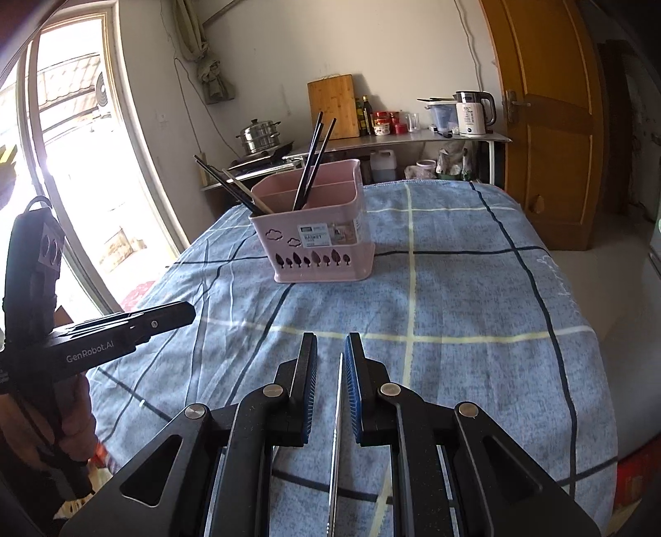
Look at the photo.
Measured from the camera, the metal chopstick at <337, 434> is 18.3 centimeters away.
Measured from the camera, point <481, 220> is 38.3 centimeters away.
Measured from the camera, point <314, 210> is 29.1 centimeters away.
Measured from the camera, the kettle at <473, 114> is 86.2 centimeters away.
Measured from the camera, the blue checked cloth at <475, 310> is 24.4 centimeters away.
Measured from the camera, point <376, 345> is 24.8 centimeters away.
